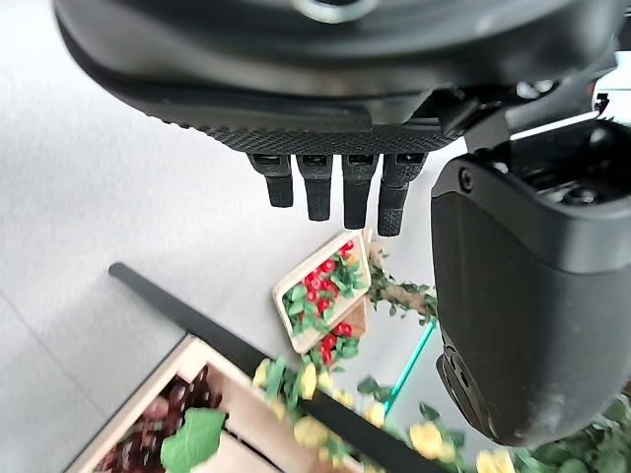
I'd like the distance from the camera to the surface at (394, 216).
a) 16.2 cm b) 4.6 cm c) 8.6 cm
a) 16.2 cm
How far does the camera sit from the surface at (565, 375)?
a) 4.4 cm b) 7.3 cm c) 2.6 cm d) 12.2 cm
b) 7.3 cm
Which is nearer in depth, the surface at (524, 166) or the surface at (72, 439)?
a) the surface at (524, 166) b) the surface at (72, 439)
a) the surface at (524, 166)
